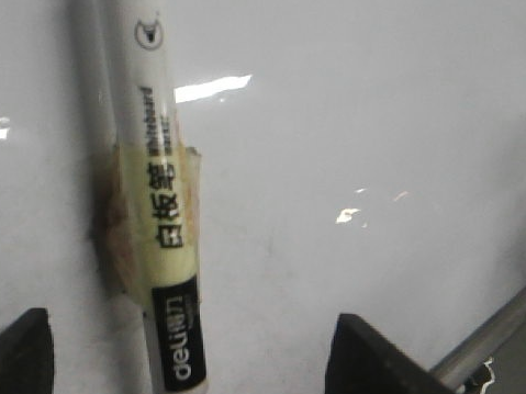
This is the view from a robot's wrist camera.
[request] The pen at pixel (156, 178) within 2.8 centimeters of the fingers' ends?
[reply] No
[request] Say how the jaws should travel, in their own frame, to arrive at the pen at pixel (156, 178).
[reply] 0.8 centimeters to the left, 3.2 centimeters up, 2.1 centimeters forward
